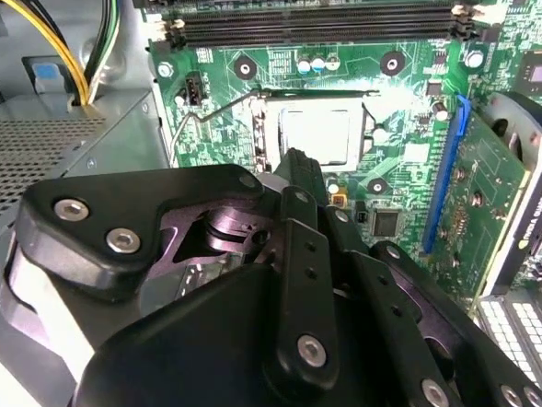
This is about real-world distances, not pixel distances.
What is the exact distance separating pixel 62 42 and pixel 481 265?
216mm

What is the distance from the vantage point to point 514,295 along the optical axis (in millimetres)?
262

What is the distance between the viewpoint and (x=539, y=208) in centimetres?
14.1

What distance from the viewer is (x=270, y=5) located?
0.558ft

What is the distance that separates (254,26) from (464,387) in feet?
0.54

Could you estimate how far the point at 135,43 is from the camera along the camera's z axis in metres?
0.20

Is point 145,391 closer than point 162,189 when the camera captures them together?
Yes

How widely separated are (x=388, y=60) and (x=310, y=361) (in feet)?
0.53

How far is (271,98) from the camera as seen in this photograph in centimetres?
19.5

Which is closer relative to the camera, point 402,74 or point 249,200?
point 249,200

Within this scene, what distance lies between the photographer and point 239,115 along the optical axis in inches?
8.15

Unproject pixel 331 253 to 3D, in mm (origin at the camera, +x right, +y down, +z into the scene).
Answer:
(18, 15, 110)

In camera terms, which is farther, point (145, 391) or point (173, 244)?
point (173, 244)

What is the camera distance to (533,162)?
132mm

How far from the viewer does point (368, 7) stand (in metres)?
0.16

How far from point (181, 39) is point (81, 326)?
0.504ft

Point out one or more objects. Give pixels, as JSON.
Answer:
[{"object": "thin wire lever", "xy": [221, 110]}]

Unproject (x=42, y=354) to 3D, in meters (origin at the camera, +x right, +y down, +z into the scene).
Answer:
(-0.081, 0.054, 0.129)
